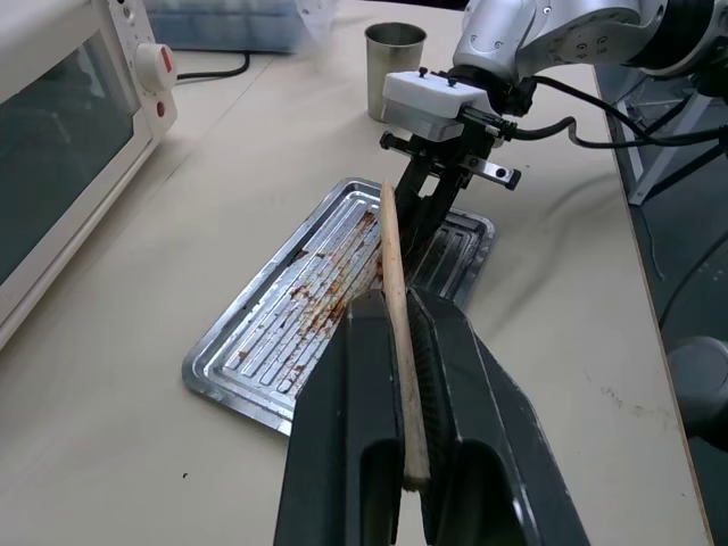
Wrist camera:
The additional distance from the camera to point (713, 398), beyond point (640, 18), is eleven centimetres.
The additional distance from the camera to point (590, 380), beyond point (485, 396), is twenty-one centimetres.
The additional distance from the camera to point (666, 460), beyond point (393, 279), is fourteen centimetres.
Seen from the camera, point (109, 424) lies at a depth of twenty-five centimetres.
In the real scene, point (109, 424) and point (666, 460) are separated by thirty-one centimetres, point to point.
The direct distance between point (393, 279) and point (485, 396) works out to four centimetres.
